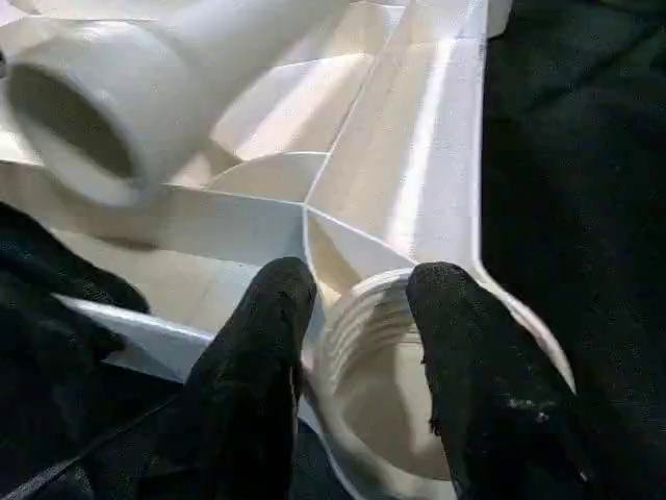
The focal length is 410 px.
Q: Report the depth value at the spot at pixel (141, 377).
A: About 15.0 cm
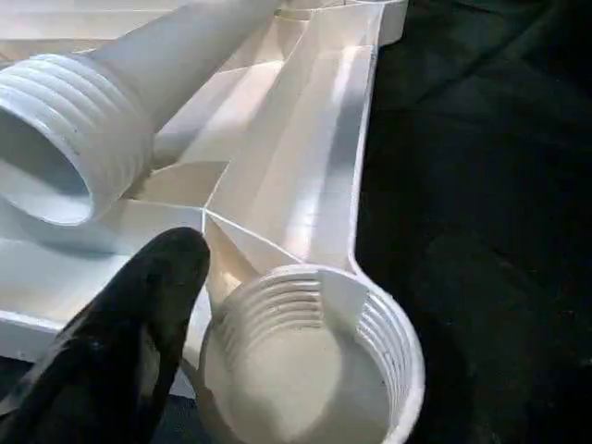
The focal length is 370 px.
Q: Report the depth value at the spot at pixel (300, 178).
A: About 18.7 cm
